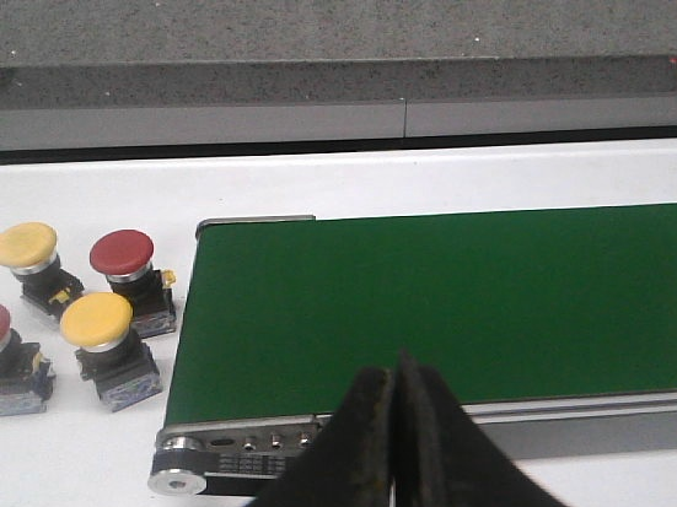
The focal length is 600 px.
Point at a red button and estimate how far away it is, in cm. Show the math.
Location: (121, 252)
Edge pixels: (91, 252), (152, 252)
Apparent size = 152 - 91 = 61 px
Real size ≈ 3.7 cm
Depth = focal length · real size / apparent size = 600 · 3.7 / 61 = 36.4 cm
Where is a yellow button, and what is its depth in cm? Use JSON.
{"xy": [96, 318], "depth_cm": 34.4}
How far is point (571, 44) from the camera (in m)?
0.535
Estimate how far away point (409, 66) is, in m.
0.518
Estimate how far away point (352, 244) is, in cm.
39.7
